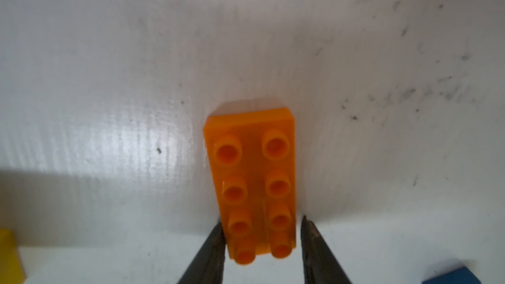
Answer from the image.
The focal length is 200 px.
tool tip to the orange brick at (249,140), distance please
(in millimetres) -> 51 millimetres
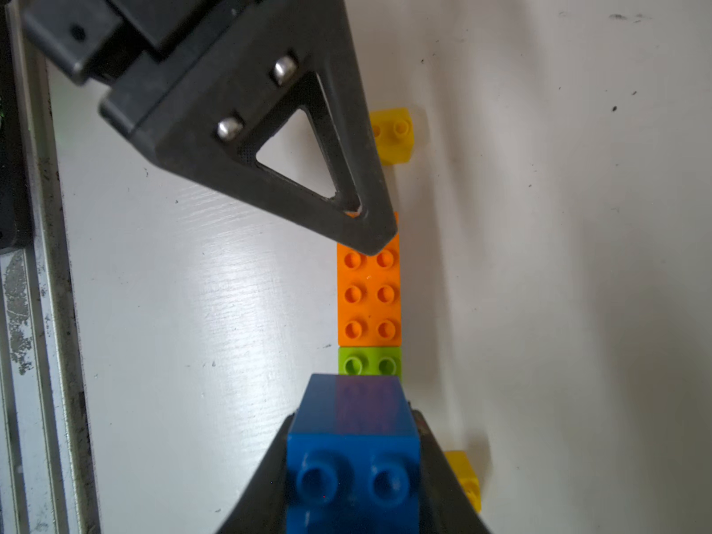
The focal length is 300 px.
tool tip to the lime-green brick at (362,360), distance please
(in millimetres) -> 50 millimetres
